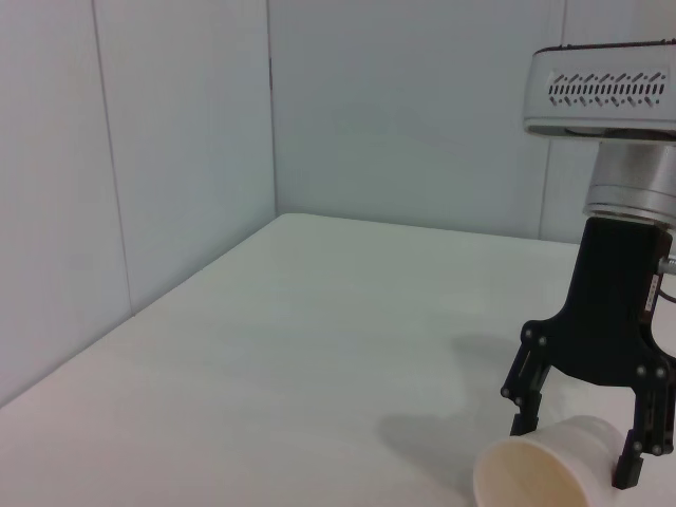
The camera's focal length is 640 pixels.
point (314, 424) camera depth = 490 mm.
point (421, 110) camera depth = 885 mm.
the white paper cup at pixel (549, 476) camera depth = 361 mm.
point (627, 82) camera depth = 340 mm.
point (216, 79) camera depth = 797 mm.
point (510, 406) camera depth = 518 mm.
